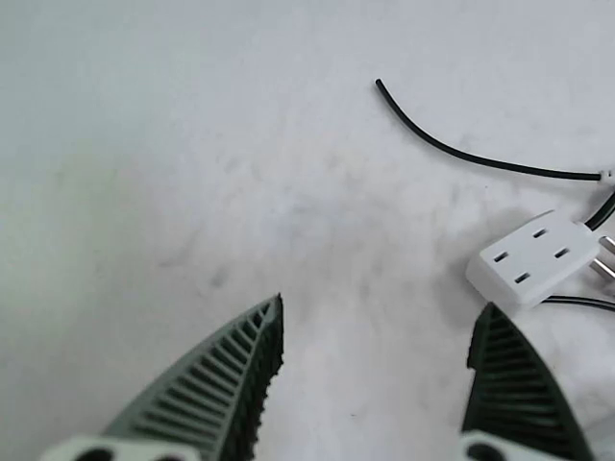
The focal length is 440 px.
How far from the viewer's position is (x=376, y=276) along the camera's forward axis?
0.183 m

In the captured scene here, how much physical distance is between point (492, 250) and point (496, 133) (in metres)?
0.059

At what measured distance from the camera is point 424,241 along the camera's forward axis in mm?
187

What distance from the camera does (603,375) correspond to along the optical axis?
0.169 meters

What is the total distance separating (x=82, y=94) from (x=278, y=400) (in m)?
0.171

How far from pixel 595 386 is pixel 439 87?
0.141m

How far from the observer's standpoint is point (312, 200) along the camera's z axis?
19.5 cm

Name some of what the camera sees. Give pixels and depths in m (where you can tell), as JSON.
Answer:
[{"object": "white counter", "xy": [163, 144], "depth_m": 0.207}, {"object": "white outlet socket", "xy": [532, 257], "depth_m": 0.168}, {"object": "loose black wire", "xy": [451, 150]}]

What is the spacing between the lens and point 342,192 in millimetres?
195

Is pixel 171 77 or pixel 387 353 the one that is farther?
pixel 171 77

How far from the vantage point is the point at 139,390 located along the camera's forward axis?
0.569 ft

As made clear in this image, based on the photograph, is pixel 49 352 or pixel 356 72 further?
pixel 356 72

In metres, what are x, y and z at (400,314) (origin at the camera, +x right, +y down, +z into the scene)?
(0.042, 0.036, 0.178)

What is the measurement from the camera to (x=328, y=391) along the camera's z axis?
0.170 meters

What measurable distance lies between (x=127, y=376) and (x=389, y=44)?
19.2cm

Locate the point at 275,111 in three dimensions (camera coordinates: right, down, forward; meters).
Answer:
(-0.011, -0.054, 0.209)

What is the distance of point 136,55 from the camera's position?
0.729ft
